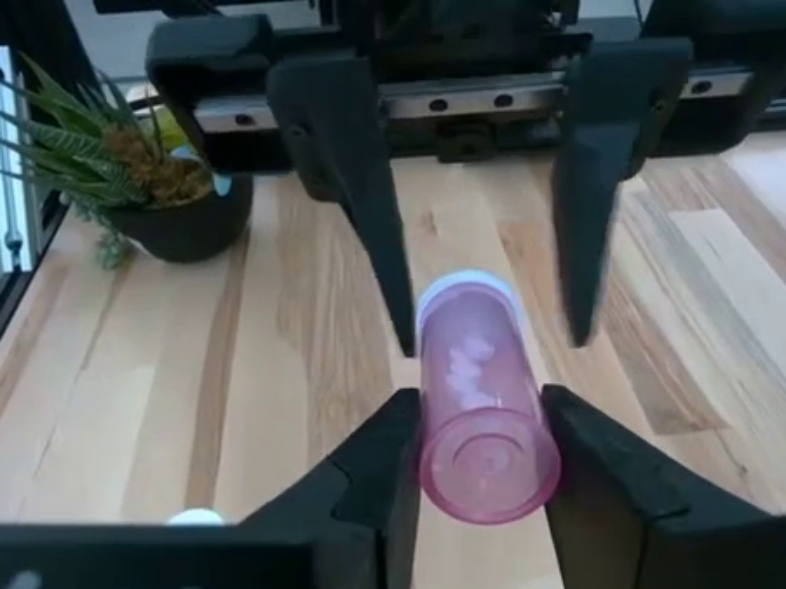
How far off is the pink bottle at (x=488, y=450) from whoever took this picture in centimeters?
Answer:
8.8 cm.
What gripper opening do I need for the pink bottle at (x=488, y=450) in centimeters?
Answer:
2.0 cm.
